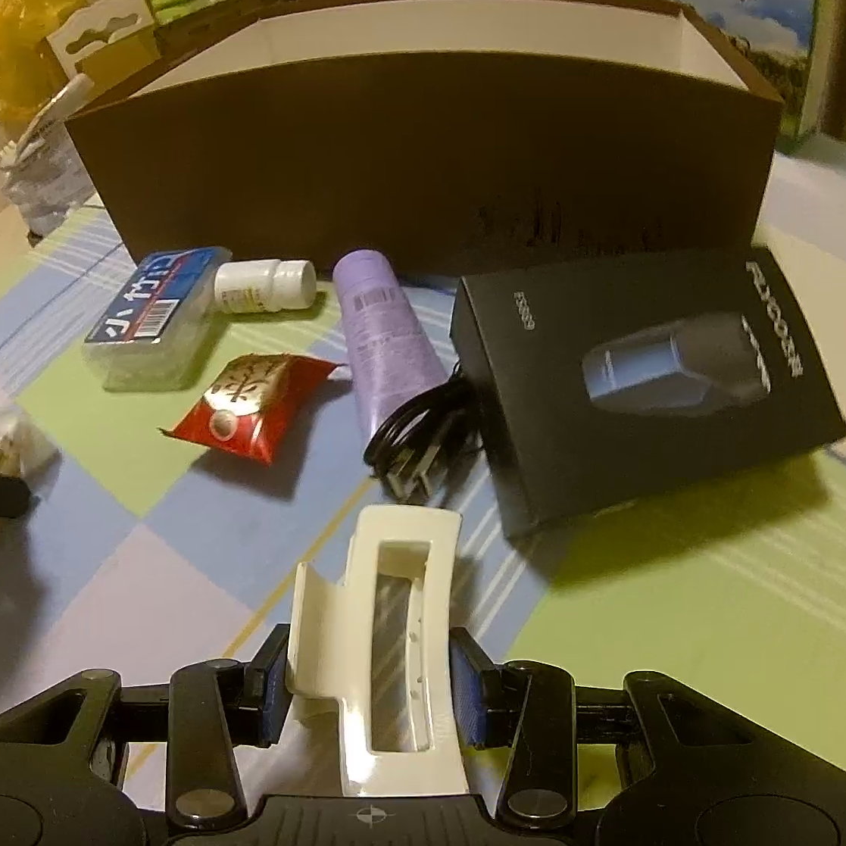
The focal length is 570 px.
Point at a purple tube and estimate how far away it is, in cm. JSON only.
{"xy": [394, 361], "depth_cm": 21.6}
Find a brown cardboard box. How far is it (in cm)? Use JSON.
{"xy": [445, 129], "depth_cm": 18.7}
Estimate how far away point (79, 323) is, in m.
0.304
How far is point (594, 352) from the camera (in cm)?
15.0
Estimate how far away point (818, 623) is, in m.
0.146
